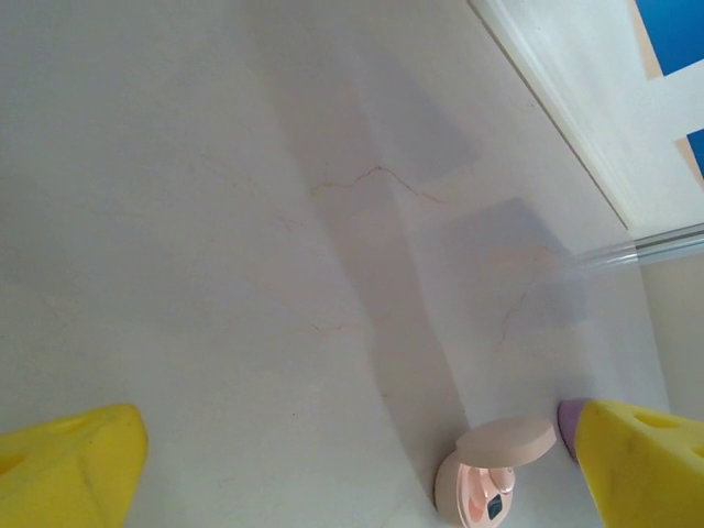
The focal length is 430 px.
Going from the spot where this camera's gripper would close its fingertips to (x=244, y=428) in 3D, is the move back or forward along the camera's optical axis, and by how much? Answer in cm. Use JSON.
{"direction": "forward", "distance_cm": 6.0}

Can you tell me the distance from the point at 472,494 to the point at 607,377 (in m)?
0.350

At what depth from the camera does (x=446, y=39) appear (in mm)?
382

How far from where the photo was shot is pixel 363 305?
0.709 feet

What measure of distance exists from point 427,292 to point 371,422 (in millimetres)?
91

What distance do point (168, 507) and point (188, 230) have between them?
9.0 centimetres

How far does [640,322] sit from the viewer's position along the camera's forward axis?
67.0cm

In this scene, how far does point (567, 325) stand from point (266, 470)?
0.363 meters

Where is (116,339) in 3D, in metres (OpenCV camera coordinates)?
(-0.072, 0.023, 0.131)

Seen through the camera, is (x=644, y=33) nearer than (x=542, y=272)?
No

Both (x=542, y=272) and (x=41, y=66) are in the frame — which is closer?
(x=41, y=66)

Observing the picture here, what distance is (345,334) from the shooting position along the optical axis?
0.202m

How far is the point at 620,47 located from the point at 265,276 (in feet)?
1.800

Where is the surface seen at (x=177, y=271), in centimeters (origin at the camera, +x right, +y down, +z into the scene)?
(-6.1, 0.3, 15.0)

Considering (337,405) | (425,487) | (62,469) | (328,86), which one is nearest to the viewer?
(62,469)

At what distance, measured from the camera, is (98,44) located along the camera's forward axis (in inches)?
5.89

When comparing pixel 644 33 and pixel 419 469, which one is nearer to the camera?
pixel 419 469

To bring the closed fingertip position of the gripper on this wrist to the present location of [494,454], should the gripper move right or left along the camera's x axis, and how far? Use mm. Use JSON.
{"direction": "right", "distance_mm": 64}

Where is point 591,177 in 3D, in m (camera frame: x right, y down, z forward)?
(0.380, -0.136, 0.683)

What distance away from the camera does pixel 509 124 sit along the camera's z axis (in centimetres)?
45.2

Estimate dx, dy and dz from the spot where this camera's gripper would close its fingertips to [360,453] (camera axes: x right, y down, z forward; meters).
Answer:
(0.002, 0.049, 0.096)

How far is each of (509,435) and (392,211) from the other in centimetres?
13.4

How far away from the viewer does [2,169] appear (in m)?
0.120

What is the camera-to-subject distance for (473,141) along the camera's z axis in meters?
0.371

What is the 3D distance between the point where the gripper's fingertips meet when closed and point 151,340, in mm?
80

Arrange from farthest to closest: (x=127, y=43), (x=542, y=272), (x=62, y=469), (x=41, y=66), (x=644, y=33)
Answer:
(x=644, y=33)
(x=542, y=272)
(x=127, y=43)
(x=41, y=66)
(x=62, y=469)

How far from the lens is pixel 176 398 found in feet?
0.456
